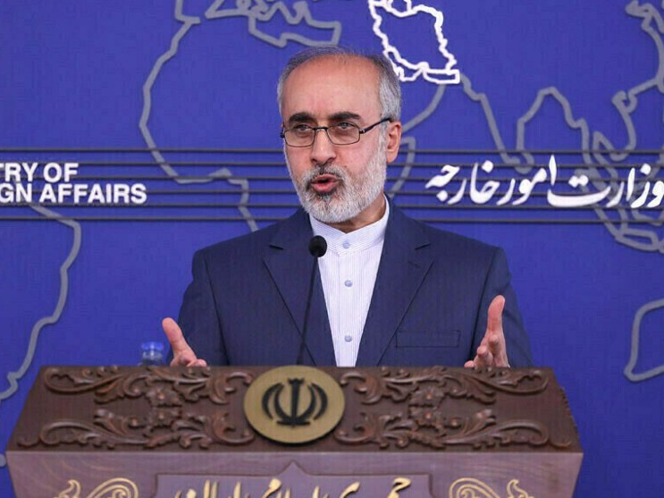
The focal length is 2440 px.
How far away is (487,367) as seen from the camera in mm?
3339

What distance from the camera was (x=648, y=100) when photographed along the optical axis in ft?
23.9

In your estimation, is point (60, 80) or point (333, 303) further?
point (60, 80)

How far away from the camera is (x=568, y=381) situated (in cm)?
723

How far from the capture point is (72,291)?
287 inches

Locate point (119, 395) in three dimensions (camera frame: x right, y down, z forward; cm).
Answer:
(-29, 20, 333)

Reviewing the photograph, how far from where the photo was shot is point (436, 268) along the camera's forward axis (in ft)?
16.6

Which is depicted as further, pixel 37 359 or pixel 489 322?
pixel 37 359

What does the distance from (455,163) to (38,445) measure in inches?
166

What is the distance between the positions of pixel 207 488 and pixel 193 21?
14.2 ft

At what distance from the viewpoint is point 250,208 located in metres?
7.32

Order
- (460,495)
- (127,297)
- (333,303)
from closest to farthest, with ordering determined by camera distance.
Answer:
(460,495)
(333,303)
(127,297)

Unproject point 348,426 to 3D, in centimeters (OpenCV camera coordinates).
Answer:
(2, 23, 322)

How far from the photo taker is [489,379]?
10.9 feet

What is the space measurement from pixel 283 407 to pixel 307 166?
173 centimetres

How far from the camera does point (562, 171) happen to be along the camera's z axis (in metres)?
7.29

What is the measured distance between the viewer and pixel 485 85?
7.31 m

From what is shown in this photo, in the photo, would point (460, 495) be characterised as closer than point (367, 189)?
Yes

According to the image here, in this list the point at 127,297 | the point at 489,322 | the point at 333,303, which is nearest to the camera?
the point at 489,322

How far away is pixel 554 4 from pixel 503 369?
13.6 ft

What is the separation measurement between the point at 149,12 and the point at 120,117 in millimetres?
333

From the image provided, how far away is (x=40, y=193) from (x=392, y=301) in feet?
8.65

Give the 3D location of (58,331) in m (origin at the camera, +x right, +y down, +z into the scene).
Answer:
(-0.81, 0.24, 7.26)
